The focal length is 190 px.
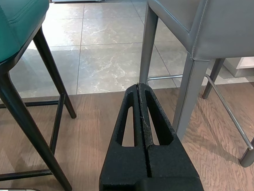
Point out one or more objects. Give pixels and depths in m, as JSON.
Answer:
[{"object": "grey stool", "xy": [227, 22], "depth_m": 0.359}]

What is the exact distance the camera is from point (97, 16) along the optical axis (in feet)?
6.645

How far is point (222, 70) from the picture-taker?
1.297 meters

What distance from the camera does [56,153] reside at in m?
0.826

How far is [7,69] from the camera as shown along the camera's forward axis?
37.4 centimetres

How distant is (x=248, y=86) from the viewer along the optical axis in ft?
3.888

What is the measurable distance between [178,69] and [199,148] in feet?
2.047

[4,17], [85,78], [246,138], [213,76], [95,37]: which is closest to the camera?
[4,17]

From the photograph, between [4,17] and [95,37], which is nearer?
[4,17]

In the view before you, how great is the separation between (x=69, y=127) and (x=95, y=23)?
129.2 cm

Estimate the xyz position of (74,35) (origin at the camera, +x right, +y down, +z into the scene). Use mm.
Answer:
(-472, -534, 1674)

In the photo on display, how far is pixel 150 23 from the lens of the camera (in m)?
0.738

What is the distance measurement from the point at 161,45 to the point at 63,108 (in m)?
0.965

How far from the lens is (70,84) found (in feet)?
3.837

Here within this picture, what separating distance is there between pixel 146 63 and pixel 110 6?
1.689 meters

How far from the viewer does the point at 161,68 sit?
1328 millimetres

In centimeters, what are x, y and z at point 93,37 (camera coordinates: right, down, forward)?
(-30.2, -51.5, 166.0)
